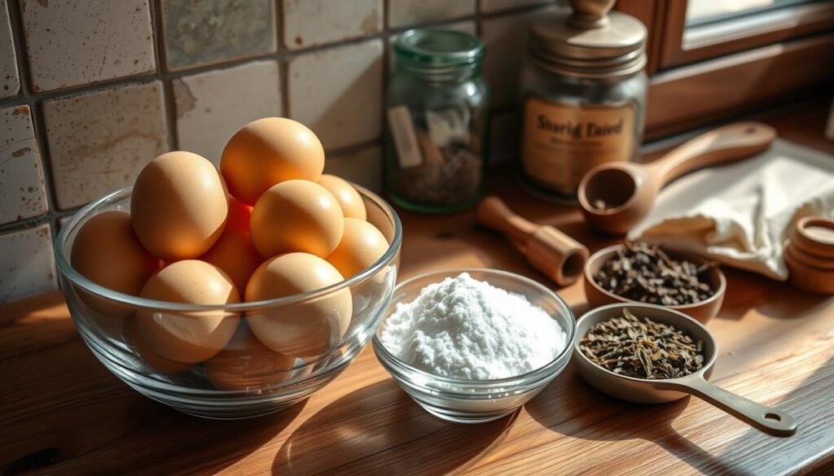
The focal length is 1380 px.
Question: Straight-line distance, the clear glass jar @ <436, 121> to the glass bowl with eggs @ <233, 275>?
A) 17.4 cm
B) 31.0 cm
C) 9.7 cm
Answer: B)

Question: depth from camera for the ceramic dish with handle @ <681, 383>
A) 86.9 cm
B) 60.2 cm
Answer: A)

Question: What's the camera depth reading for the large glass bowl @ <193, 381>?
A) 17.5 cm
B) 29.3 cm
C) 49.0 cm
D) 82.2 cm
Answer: D)

